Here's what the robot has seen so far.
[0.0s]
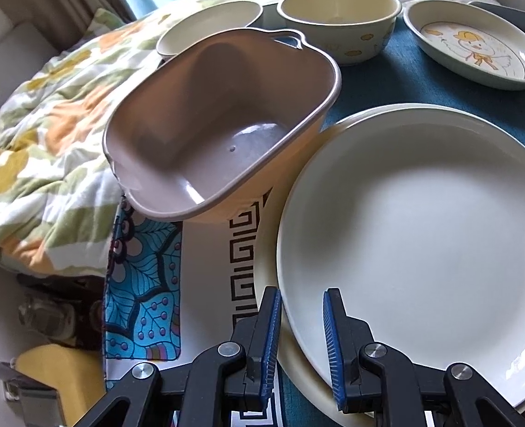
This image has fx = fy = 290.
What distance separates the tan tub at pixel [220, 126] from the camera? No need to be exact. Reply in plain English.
234 mm, roughly.

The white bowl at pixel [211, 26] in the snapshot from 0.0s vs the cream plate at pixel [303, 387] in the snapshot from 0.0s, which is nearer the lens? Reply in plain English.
It's the cream plate.

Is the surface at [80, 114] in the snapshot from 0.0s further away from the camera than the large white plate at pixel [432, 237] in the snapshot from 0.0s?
yes

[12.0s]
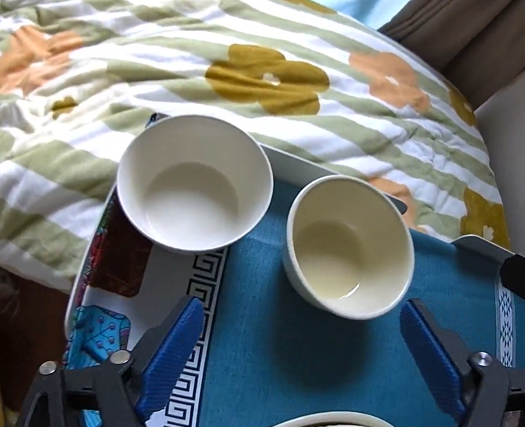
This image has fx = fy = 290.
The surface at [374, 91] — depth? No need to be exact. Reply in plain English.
Approximately 687 mm.

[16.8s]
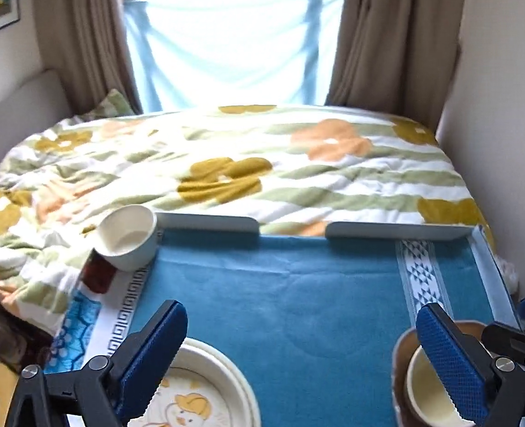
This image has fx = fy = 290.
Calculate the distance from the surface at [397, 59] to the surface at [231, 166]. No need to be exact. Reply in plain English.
Roughly 909 mm.

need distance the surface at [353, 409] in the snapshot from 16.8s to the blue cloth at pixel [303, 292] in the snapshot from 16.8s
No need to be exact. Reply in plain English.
Best guess: 172 mm.

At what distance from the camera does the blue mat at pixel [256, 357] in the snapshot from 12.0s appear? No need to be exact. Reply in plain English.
The depth is 204 mm.

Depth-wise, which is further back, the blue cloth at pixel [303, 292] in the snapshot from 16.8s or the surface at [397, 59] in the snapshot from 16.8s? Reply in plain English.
Looks like the surface at [397, 59] in the snapshot from 16.8s.

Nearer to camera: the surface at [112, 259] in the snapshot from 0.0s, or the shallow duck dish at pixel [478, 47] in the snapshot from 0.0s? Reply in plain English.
The surface at [112, 259] in the snapshot from 0.0s is closer.

